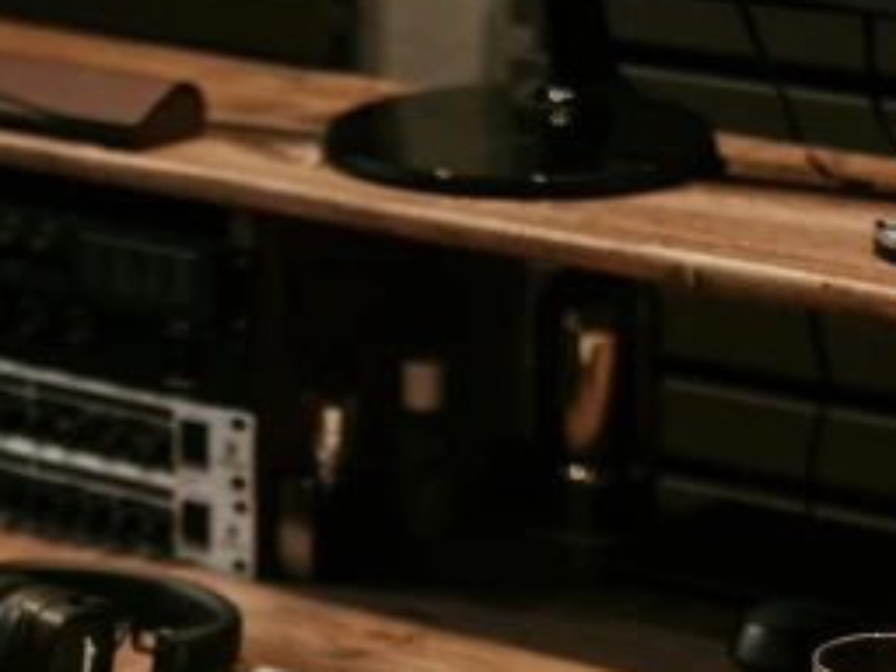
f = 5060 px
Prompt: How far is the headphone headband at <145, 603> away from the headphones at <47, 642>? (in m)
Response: about 0.15m

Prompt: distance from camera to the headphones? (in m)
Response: about 2.39m

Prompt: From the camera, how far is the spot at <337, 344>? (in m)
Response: about 2.67m

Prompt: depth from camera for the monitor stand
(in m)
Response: about 2.64m

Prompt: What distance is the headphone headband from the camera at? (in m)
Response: about 2.54m

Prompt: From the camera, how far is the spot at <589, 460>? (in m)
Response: about 2.71m

